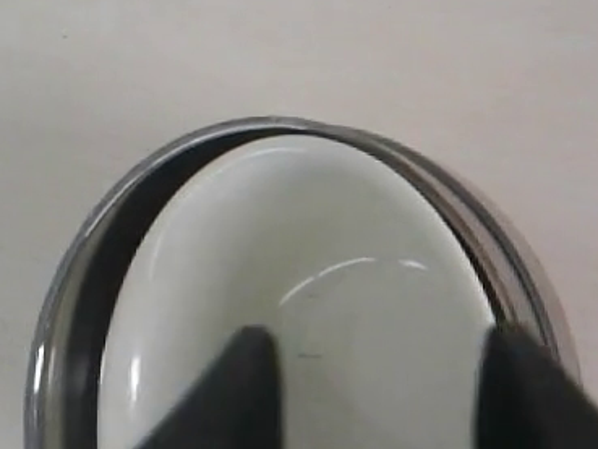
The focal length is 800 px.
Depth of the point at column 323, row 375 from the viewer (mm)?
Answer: Its depth is about 246 mm.
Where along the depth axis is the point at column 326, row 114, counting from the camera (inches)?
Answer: About 11.0 in.
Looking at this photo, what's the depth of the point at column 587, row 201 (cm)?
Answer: Around 22.8 cm.
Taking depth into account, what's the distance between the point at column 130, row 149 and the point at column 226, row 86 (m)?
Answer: About 0.051 m.
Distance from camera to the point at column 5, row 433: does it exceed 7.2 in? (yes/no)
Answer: Yes.
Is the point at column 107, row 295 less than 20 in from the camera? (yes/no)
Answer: Yes.
